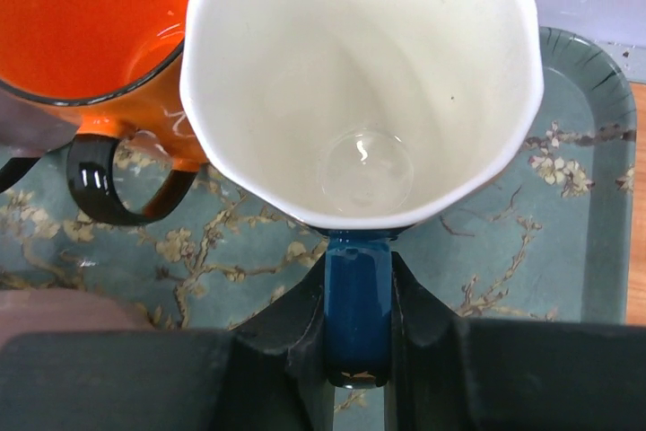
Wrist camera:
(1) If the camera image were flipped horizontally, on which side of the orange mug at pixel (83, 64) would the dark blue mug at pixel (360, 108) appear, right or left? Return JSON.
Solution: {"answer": "left"}
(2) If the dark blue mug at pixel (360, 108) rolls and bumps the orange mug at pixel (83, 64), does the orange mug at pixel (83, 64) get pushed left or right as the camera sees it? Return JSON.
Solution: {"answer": "left"}
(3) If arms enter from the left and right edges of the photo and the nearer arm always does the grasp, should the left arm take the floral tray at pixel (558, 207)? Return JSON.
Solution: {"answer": "no"}
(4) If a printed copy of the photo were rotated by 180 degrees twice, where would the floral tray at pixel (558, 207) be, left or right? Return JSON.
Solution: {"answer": "right"}
